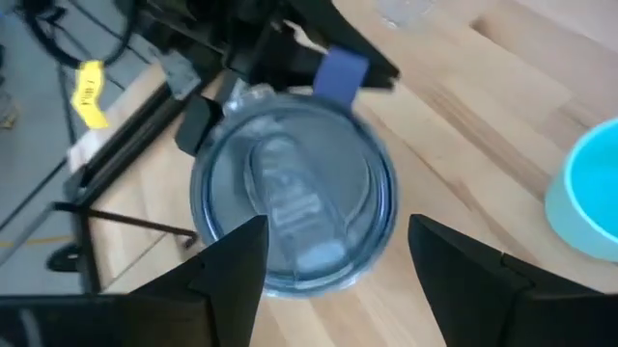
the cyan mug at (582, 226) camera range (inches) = 8
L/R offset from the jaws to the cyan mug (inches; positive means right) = +6
